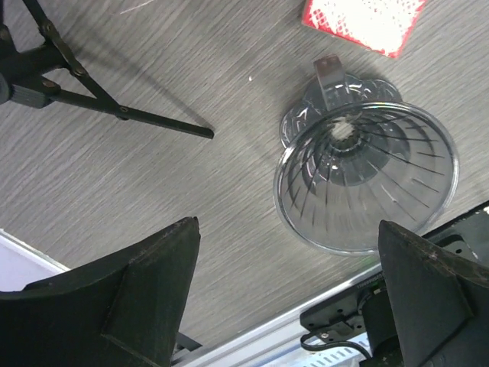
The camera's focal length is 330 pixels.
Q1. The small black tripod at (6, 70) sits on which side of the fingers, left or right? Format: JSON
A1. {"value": "left"}

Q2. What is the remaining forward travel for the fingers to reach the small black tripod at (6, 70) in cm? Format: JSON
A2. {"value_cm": 6.2}

